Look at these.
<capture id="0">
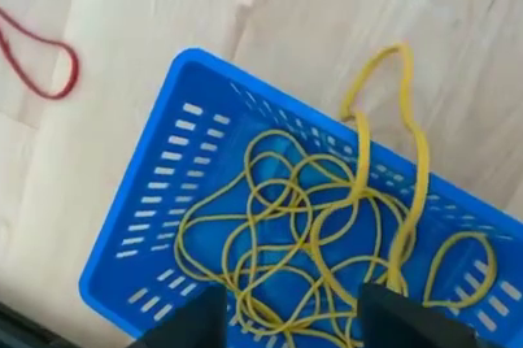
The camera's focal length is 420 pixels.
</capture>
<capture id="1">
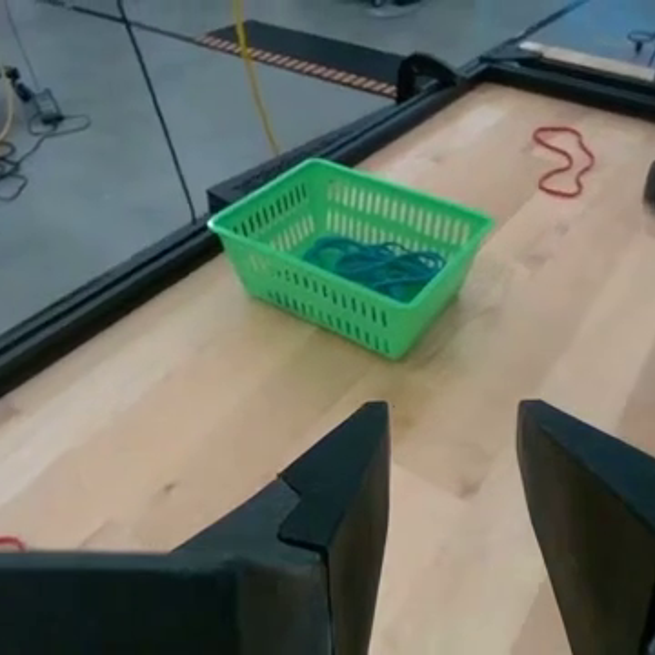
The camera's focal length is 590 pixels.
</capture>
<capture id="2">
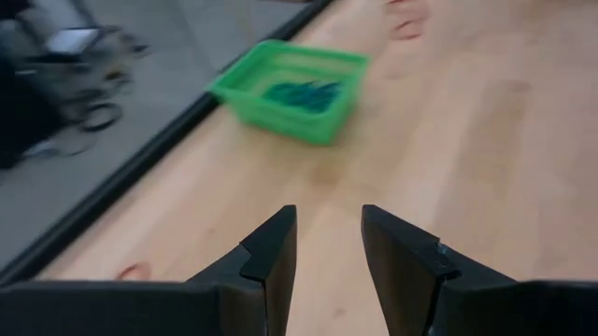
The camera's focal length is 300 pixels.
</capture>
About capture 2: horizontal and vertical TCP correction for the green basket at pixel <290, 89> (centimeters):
left by 2.6; up by 2.1
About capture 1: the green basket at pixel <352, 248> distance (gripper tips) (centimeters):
33.7
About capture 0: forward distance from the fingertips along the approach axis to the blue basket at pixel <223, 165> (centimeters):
11.1
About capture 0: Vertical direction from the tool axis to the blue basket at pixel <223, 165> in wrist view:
up
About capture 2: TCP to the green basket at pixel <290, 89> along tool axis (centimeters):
31.7
